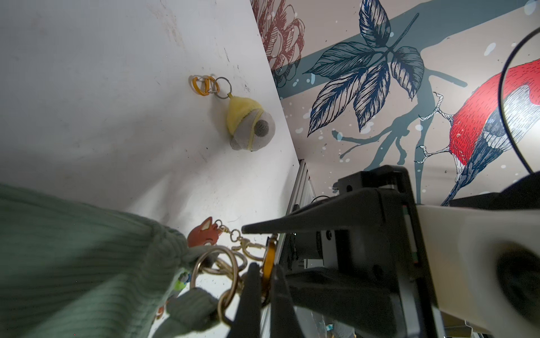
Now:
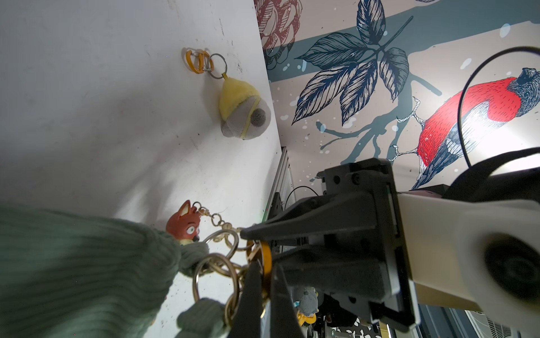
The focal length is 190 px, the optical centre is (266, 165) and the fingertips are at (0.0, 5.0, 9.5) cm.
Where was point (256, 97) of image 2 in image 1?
[259, 110]
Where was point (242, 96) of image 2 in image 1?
[246, 111]
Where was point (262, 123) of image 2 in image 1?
[265, 133]
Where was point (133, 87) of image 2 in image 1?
[145, 111]
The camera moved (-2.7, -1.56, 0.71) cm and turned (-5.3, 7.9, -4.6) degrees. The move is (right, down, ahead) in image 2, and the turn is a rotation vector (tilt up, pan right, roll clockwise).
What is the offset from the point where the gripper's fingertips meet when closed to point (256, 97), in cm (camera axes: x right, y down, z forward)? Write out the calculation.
Match in image 1: (259, 110)
Lens distortion: small
With the camera's turn undone = (259, 110) rotated by (5.3, -7.9, 4.6) degrees = (237, 88)
Parallax in x = 237 - 256 = -19 px
Pixels from centre = 237 - 266 = -29 px
Depth = (focal length · move right - pixels from centre · move ahead) / parallax = (190 · (-2.7) - (-29) · 0.71) / (-19) = (-513 - (-20.59)) / (-19) = -492.41 / (-19) = 25.9 cm
Right of the camera ≈ -1.4 cm
Down from the camera ≈ -8.7 cm
Offset = (right, down, depth) - fingertips = (-1.4, -8.7, 25.9) - (0.0, 5.0, 9.5) = (-1.4, -13.7, 16.4) cm
If I closed now, would that point be between the fingertips? no
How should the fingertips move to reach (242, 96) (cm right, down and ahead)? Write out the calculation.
Match in image 1: (246, 111)
Lens distortion: small
With the camera's turn undone = (246, 111) rotated by (5.3, -7.9, 4.6) degrees = (223, 87)
Parallax in x = 223 - 242 = -19 px
Pixels from centre = 223 - 266 = -43 px
Depth = (focal length · move right - pixels from centre · move ahead) / parallax = (190 · (-2.7) - (-43) · 0.71) / (-19) = (-513 - (-30.53)) / (-19) = -482.47 / (-19) = 25.4 cm
Right of the camera ≈ -3.2 cm
Down from the camera ≈ -8.6 cm
Offset = (right, down, depth) - fingertips = (-3.2, -8.6, 25.4) - (0.0, 5.0, 9.5) = (-3.2, -13.6, 15.9) cm
If I closed now, would that point be between the fingertips? no
